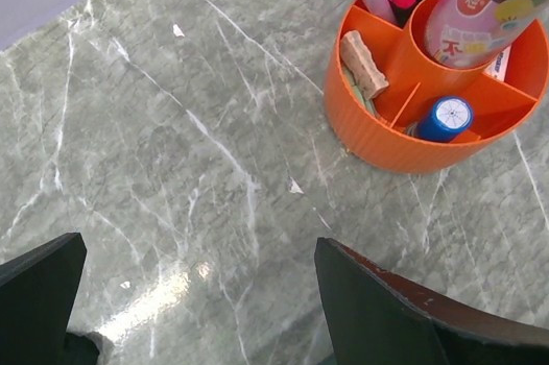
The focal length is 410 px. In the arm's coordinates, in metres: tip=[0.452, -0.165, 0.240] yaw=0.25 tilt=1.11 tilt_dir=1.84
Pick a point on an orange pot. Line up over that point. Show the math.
Orange pot: at (419, 81)
Going straight down, the gripper lands at: (220, 274)
Offset right in the picture ~ 0.145 m
Offset up in the picture ~ 0.131 m
Picture right, in the arm's axes = (cos(yaw), sin(yaw)) = (cos(0.25), sin(0.25)) = (0.969, 0.247)
Picture up, in the arm's axes = (-sin(yaw), cos(yaw)) = (-0.247, 0.969)
Move = offset right * picture right + offset up * picture up = 0.145 * (0.969, 0.247) + 0.131 * (-0.247, 0.969) = (0.108, 0.163) m
New position = tip + move = (0.452, -0.165) + (0.108, 0.163) = (0.560, -0.002) m
Length of the move = sqrt(0.108**2 + 0.163**2) = 0.196 m
Lined up already (within 0.02 m)? 0.196 >= 0.02, so no
